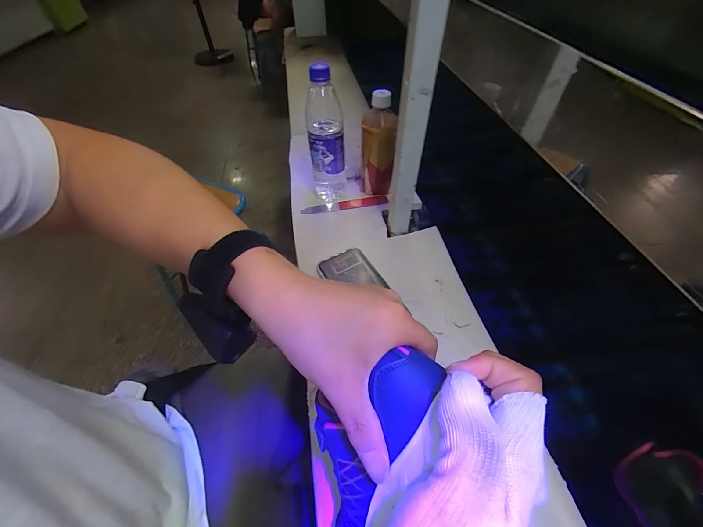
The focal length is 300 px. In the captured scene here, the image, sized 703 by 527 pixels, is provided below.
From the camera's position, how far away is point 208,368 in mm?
529

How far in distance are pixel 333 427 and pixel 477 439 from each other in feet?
0.409

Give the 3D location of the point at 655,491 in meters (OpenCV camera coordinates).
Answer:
(0.305, 0.228, 0.301)

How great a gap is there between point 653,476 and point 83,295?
171.0 cm

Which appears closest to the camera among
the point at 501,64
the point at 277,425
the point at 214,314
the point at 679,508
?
the point at 214,314

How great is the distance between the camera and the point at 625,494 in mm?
316

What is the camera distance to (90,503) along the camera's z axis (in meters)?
0.256

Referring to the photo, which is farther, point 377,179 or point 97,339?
point 97,339

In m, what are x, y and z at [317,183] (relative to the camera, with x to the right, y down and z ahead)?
(-0.069, -0.164, 0.618)

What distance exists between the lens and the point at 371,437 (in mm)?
187

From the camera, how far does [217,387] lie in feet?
1.689

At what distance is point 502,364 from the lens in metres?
0.178

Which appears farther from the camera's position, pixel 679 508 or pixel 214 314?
pixel 679 508

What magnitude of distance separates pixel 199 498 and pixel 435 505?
0.368m

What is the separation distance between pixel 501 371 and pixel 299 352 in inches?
4.99

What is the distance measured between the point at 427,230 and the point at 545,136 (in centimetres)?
27.7

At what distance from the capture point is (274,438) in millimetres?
502

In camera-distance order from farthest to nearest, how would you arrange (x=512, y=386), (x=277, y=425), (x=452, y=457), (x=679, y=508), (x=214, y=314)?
1. (x=277, y=425)
2. (x=679, y=508)
3. (x=214, y=314)
4. (x=512, y=386)
5. (x=452, y=457)

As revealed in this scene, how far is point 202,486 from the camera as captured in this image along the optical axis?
37.7 centimetres

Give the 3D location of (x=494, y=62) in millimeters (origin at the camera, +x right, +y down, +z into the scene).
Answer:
(215, -301, 451)

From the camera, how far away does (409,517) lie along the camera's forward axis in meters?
0.139

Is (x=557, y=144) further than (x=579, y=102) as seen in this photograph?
Yes

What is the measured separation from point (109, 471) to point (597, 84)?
77.9 cm
